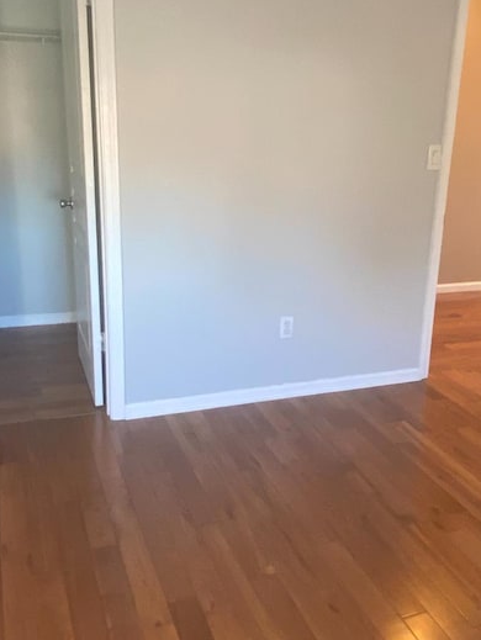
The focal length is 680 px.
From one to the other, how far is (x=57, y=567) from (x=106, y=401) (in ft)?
3.73

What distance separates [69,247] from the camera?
4521 millimetres

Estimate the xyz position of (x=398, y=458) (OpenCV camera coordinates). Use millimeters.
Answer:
(700, 607, 2969)

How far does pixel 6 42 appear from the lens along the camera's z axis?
13.5 ft

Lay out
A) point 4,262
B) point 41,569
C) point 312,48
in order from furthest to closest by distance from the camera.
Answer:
point 4,262 → point 312,48 → point 41,569

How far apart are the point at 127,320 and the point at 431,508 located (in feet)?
5.07

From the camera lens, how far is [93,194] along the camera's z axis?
3.01 m

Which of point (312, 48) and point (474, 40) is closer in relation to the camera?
point (312, 48)

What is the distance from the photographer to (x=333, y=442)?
310 cm

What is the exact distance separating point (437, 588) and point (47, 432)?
184 centimetres

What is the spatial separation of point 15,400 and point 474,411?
232 cm

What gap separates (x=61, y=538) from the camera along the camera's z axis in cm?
243

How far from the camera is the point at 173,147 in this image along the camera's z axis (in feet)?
9.68

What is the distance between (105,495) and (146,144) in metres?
1.46

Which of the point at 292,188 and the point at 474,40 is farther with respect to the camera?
the point at 474,40

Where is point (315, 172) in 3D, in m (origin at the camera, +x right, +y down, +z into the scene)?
(0.36, -0.71, 3.18)

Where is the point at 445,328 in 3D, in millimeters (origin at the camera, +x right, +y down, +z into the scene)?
(1410, 58, 4577)

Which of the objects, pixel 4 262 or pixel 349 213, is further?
pixel 4 262

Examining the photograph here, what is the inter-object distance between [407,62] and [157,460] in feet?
7.11

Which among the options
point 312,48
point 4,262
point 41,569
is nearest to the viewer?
point 41,569

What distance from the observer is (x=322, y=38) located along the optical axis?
3.00 metres

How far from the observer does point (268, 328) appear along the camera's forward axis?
338 centimetres

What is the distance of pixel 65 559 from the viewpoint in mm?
2323
